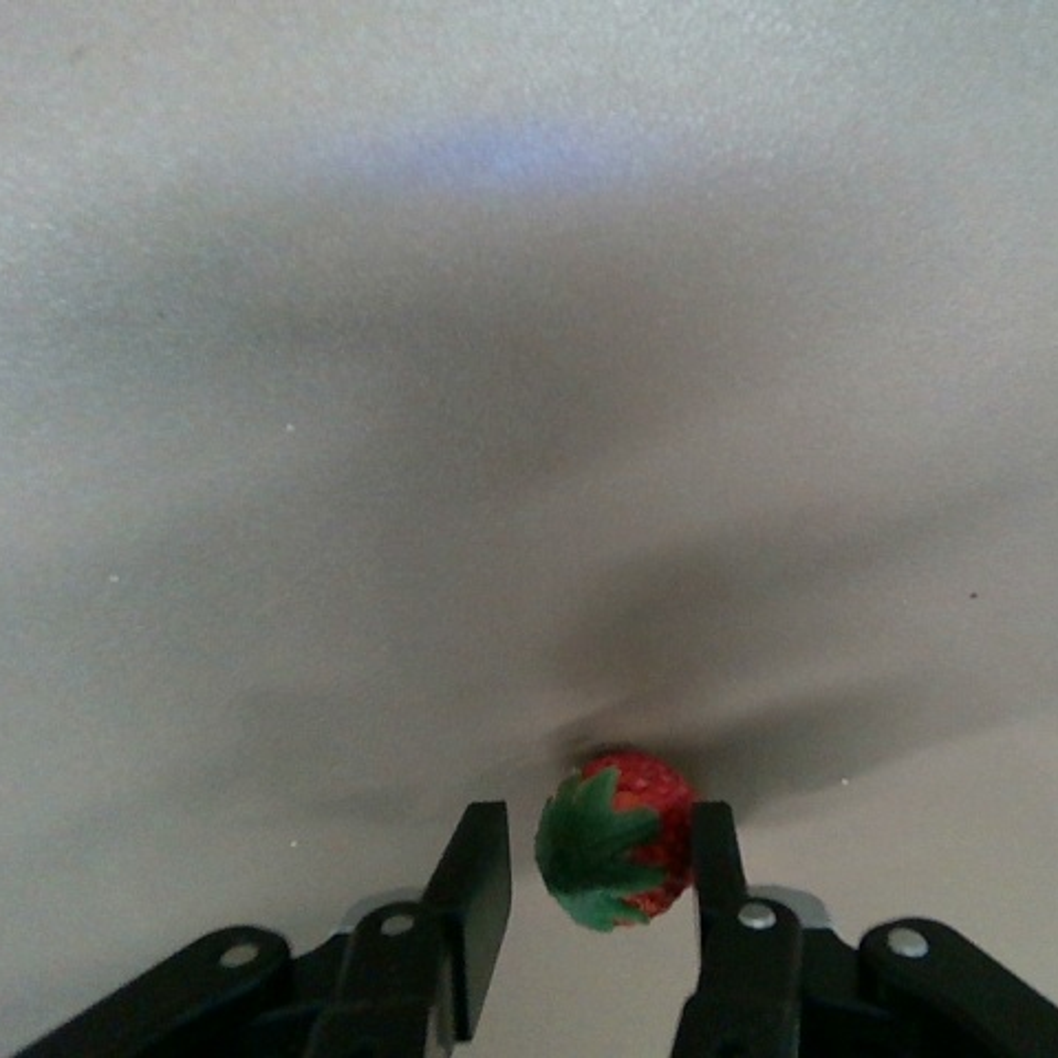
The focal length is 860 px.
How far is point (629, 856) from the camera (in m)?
0.154
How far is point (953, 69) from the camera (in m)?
0.117
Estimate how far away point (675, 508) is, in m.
0.145
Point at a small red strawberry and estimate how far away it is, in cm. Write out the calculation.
Location: (616, 825)
Endpoints: (609, 929), (620, 751)
Size in pixels = √((620 - 609)² + (929 - 751)²) = 178 px
True size ≈ 3.3 cm
Depth = focal length × true size / size in pixels = 860 × 3.3 / 178 = 15.9 cm
